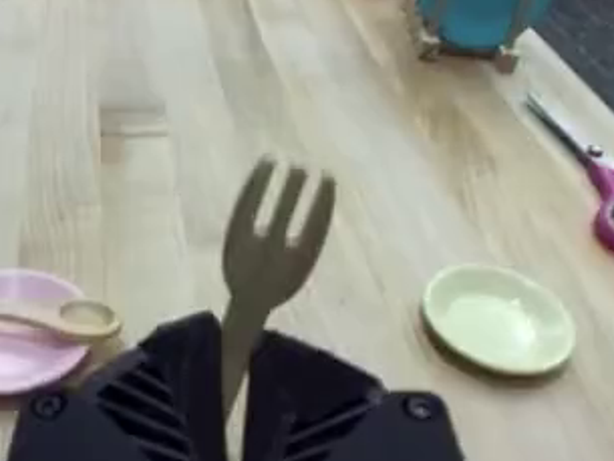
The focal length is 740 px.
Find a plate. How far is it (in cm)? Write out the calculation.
Position in the image: (496, 317)
Endpoints: (426, 288), (570, 351)
Apparent size = √((570 - 426)² + (351 - 288)²) = 157 px
Physical size ≈ 7.8 cm
Depth = focal length × physical size / apparent size = 740 × 7.8 / 157 = 36.8 cm
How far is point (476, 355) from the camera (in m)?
0.36
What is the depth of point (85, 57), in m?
0.59
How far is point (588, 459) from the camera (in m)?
0.33
